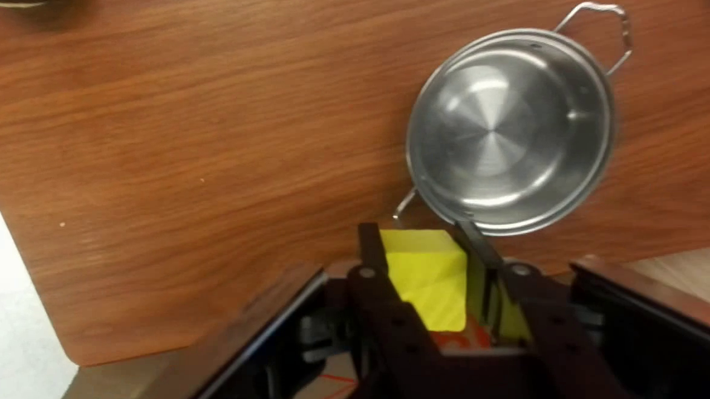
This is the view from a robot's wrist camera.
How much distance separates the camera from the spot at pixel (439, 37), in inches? About 9.3 inches
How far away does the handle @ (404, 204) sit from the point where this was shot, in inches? About 10.0 inches
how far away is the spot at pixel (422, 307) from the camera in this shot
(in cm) About 15.2 centimeters
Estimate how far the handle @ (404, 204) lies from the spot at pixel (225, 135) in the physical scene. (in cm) About 10.8 centimeters
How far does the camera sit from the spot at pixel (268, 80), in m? About 0.241 meters
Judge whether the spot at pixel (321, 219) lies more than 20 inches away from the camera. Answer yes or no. No
